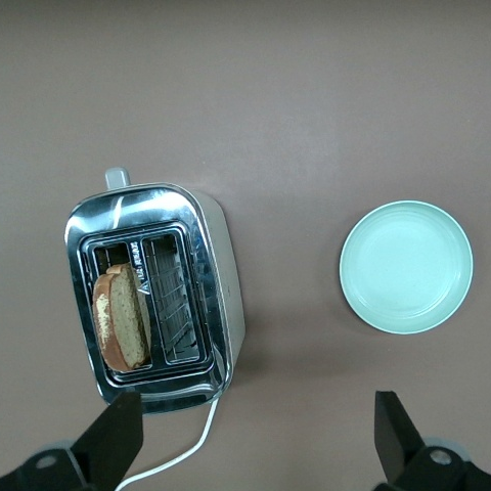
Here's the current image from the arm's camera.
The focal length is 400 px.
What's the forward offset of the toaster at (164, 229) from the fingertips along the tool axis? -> Approximately 25.5 cm.
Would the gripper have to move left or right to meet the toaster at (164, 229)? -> Left.
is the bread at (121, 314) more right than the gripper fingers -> No.
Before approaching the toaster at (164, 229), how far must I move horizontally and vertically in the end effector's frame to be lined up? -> Left by 11.6 cm and up by 6.1 cm.
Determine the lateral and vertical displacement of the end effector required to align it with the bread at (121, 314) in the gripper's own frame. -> Left by 15.3 cm and down by 2.2 cm.
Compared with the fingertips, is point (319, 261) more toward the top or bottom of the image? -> Top.
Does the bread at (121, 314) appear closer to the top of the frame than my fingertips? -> Yes.
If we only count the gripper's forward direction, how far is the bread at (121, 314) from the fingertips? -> Approximately 22.8 cm.
